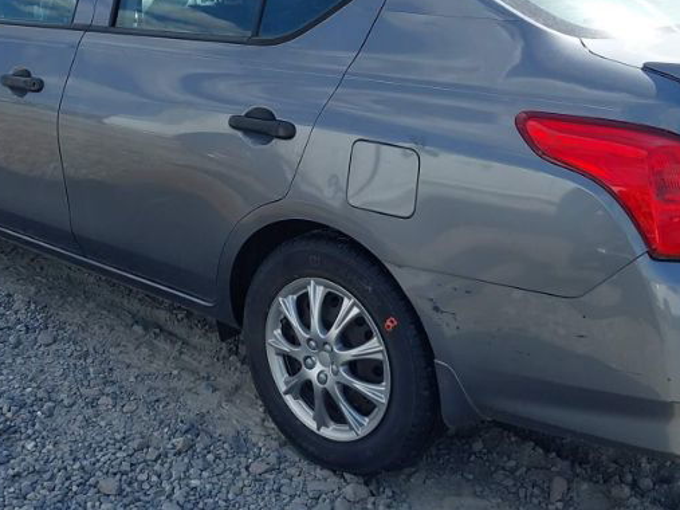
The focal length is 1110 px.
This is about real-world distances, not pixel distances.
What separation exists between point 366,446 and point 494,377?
0.50 metres

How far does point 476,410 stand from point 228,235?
3.03 feet

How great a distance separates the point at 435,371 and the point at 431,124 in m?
0.68

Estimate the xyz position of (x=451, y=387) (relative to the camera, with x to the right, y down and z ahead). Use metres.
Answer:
(0.29, 0.35, 3.02)

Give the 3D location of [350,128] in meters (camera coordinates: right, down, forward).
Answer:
(0.03, -0.34, 3.01)

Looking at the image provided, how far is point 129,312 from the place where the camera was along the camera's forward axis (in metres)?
4.45

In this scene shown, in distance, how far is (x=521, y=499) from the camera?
3.32 m

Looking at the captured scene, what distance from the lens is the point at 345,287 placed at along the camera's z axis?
312 cm

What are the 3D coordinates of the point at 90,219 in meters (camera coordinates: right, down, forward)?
(-0.87, -0.12, 3.85)

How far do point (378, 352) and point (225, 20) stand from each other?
3.74ft

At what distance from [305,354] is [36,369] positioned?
122 centimetres

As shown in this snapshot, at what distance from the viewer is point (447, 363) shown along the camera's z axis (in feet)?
9.81

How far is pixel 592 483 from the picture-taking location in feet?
11.1

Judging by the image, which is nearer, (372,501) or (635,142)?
(635,142)

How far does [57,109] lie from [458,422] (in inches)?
70.0

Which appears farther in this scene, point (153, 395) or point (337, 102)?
point (153, 395)

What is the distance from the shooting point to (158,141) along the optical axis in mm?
3490

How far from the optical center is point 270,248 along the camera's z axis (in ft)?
11.2

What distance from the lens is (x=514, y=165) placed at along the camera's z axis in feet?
8.98

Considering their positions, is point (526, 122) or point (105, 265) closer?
point (526, 122)

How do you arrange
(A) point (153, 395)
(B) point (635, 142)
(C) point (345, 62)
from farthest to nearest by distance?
1. (A) point (153, 395)
2. (C) point (345, 62)
3. (B) point (635, 142)

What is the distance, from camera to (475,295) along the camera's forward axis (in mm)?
2861

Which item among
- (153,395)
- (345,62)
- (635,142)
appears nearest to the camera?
(635,142)
